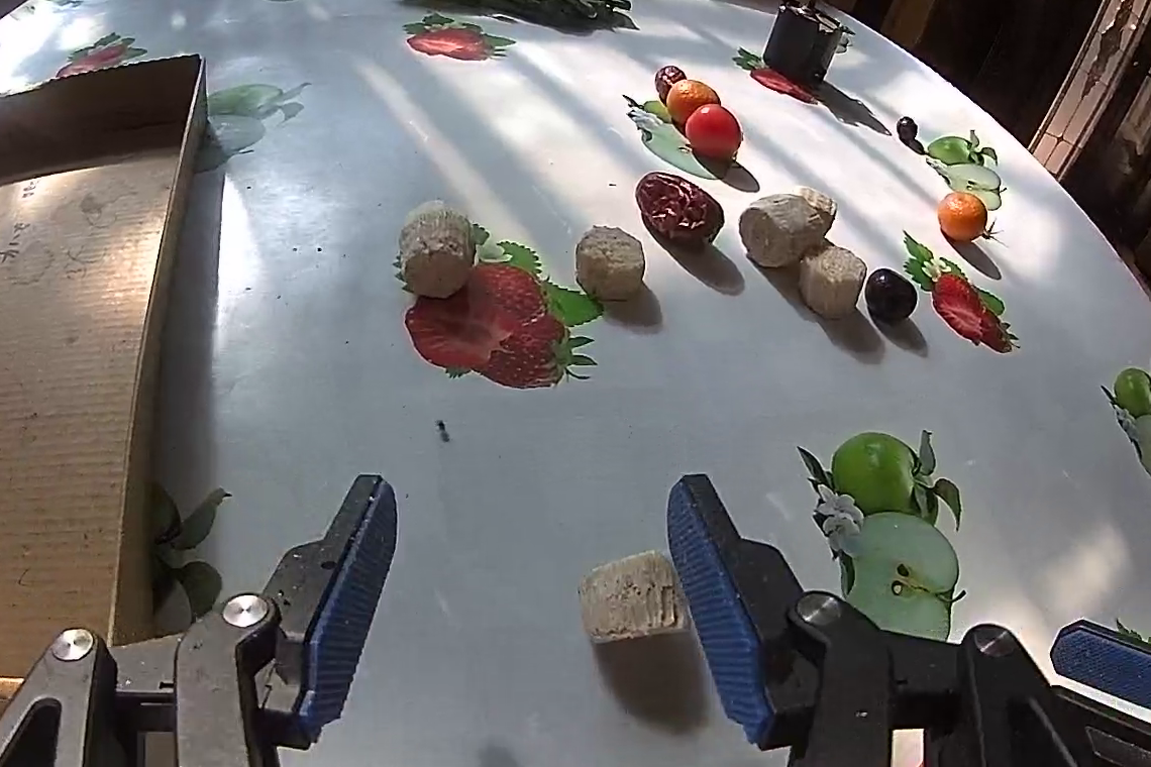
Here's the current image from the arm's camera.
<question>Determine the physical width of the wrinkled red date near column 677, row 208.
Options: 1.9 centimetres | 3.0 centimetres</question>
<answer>3.0 centimetres</answer>
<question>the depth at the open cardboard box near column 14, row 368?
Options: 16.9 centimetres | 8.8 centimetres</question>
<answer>16.9 centimetres</answer>
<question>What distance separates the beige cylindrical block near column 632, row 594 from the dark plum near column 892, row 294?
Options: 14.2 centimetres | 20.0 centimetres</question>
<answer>20.0 centimetres</answer>
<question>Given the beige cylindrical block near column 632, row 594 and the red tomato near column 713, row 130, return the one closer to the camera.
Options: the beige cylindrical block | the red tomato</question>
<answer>the beige cylindrical block</answer>
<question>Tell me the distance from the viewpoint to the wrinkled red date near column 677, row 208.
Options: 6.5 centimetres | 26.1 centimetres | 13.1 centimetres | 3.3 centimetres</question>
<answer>26.1 centimetres</answer>
